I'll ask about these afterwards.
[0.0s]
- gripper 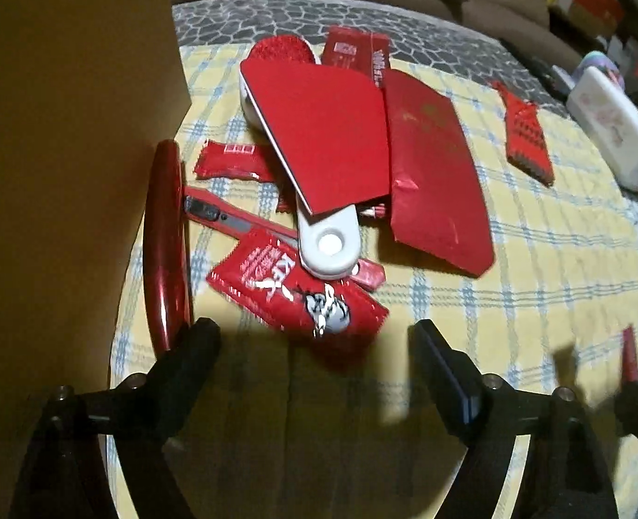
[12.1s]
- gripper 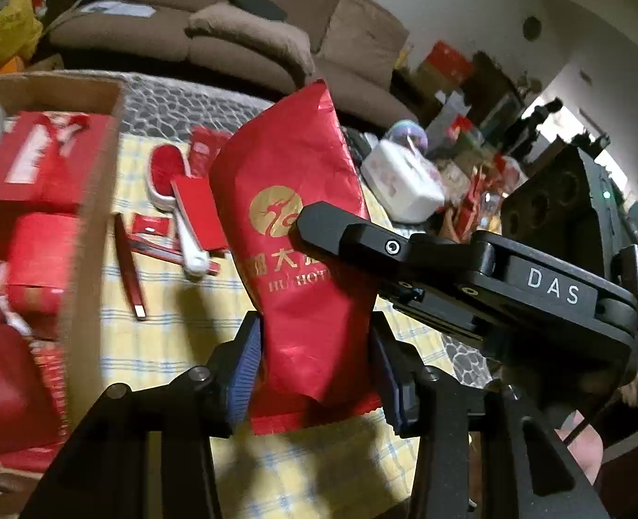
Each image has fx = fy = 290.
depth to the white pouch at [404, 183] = 536 millimetres
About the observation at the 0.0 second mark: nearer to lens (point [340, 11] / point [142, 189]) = point [142, 189]
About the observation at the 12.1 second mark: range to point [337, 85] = 1134 millimetres
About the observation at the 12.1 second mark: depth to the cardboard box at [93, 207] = 140 millimetres
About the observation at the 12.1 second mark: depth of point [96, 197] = 147 millimetres
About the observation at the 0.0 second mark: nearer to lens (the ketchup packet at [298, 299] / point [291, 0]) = the ketchup packet at [298, 299]
